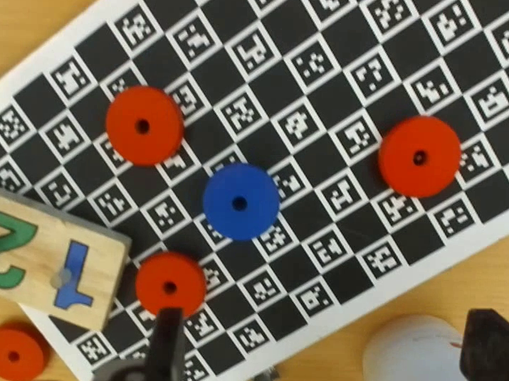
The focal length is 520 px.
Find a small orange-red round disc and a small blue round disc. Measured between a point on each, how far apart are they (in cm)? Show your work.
Small orange-red round disc: at (419, 158), depth ≈ 24.6 cm
Small blue round disc: at (242, 192), depth ≈ 25.2 cm
Offset in the image plane ≈ 8.5 cm
Depth offset = 25.2 - 24.6 = 0.6 cm
Straight-line distance = sqrt(offset in the image plane^2 + depth offset^2) = sqrt(8.5^2 + 0.6^2) = 8.5 cm
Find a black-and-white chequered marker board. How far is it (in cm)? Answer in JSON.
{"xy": [296, 72], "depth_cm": 24.4}
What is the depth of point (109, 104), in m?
0.256
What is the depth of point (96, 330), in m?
0.277
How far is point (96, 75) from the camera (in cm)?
25.2
